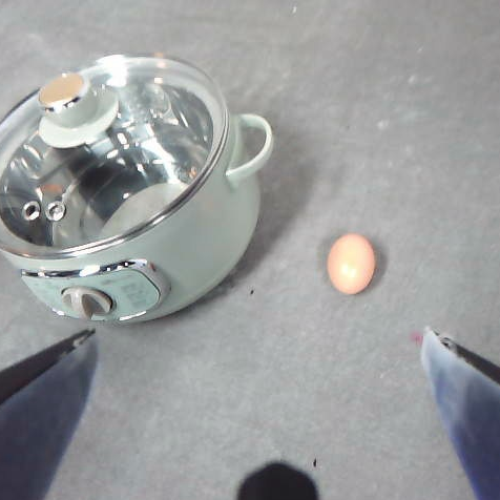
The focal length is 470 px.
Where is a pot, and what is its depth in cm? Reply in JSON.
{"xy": [164, 246], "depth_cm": 37.2}
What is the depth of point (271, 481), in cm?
36.4
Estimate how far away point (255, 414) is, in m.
0.396
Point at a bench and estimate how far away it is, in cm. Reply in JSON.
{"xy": [431, 126], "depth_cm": 52.9}
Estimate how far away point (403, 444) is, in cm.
36.1
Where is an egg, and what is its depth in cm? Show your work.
Pixel: (350, 264)
Edges: (351, 233), (351, 294)
Size in the image = 294 - 233 = 61 px
True size: about 5.6 cm
Depth = focal length * true size / size in the image = 470 * 5.6 / 61 = 43.1 cm
